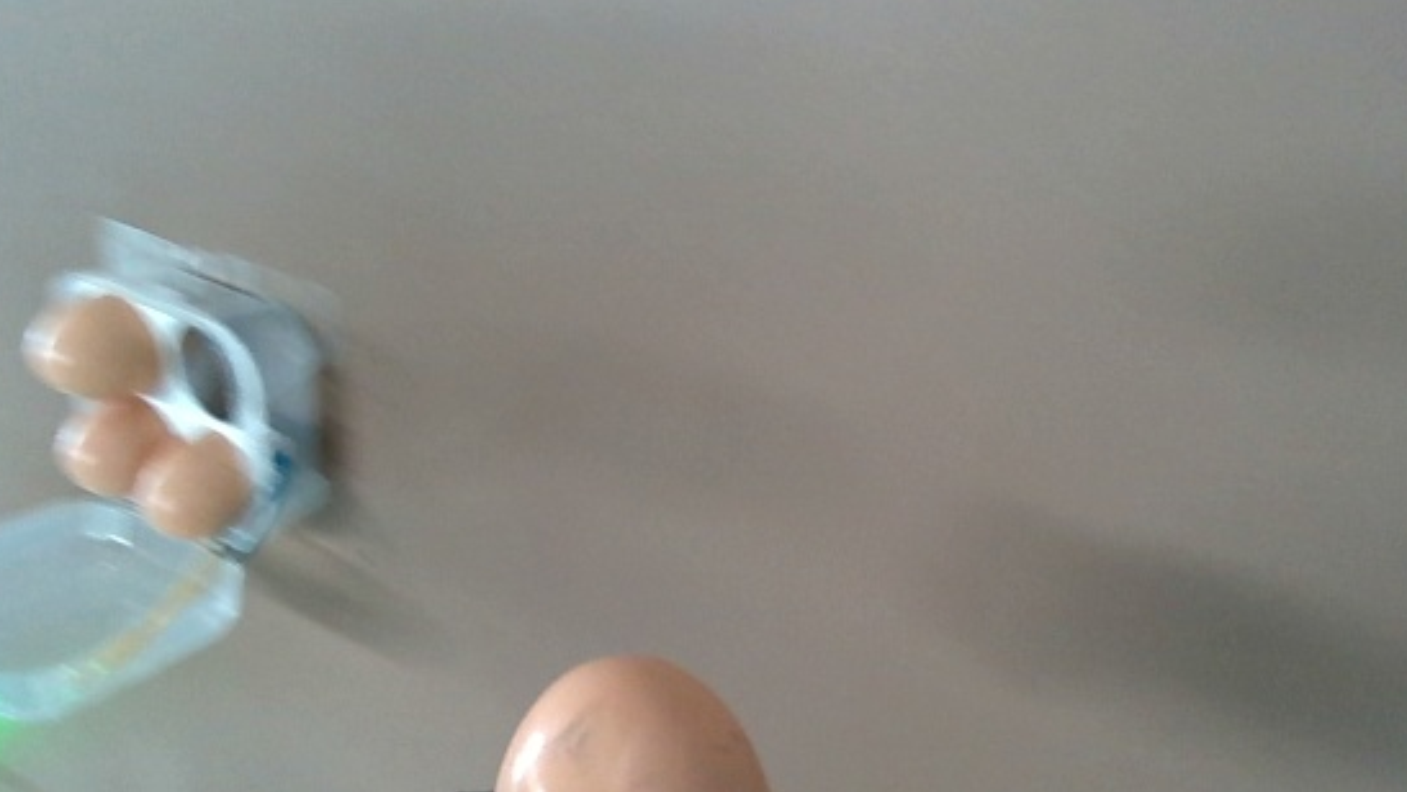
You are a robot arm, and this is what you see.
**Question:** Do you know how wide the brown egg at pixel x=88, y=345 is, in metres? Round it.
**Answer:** 0.05 metres

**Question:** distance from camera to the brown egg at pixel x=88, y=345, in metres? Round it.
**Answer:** 0.37 metres

